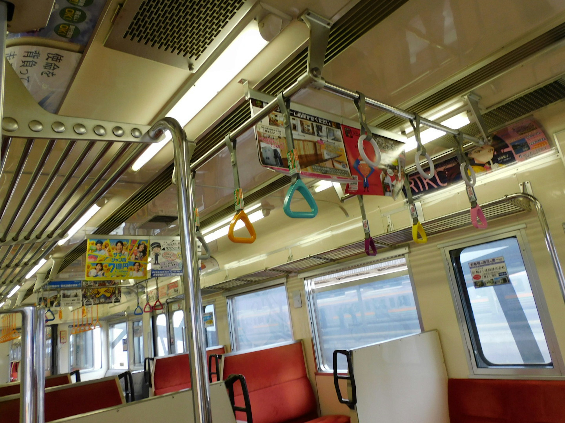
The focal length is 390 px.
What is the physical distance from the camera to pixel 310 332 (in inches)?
246

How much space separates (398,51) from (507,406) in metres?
3.59

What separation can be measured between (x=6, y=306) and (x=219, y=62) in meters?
11.0

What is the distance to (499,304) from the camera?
4.15 m

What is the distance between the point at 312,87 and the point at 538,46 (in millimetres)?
1762

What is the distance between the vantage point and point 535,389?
3.71 m

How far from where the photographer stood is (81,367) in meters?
14.0

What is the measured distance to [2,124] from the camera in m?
1.06

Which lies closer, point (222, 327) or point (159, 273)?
point (159, 273)

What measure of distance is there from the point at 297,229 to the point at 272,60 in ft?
14.4

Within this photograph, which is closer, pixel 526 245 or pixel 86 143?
pixel 86 143

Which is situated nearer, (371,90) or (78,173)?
(371,90)

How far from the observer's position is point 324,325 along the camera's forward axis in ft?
20.7

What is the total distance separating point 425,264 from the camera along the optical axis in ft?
15.8

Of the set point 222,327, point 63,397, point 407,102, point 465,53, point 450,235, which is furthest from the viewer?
point 222,327

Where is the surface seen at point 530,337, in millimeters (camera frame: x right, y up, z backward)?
(2494, -1269, -3916)

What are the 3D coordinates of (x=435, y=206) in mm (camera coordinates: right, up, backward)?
(1768, 53, -4492)

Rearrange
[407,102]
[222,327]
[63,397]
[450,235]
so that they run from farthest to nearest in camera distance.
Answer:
[222,327] → [450,235] → [63,397] → [407,102]

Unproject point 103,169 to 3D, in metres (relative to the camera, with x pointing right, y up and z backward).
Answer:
(-0.64, 0.15, -1.39)

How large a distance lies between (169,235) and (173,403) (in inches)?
162

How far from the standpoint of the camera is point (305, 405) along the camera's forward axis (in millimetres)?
5789

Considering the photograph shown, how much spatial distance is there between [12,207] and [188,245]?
178 inches

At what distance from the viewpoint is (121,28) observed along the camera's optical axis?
2021 millimetres
